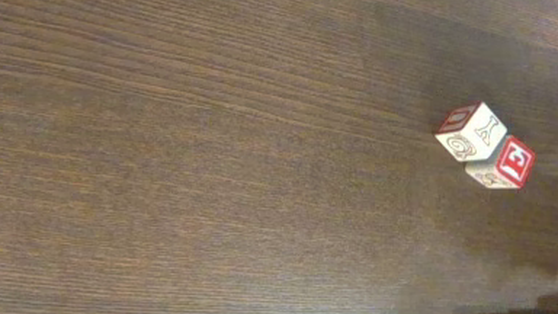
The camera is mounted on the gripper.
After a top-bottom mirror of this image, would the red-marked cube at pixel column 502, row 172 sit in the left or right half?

Right.

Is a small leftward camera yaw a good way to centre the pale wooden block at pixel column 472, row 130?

No.

